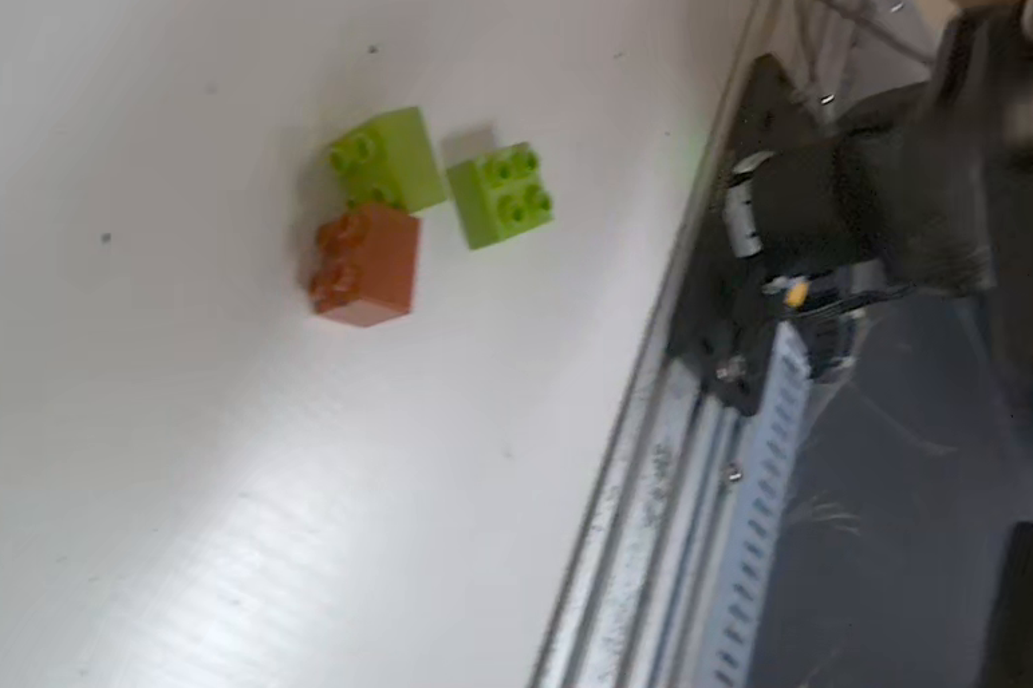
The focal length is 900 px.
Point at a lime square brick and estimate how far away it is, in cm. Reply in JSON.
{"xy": [386, 158], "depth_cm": 29.4}
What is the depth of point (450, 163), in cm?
35.1
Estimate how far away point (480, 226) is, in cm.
34.4
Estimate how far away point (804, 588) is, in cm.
48.5
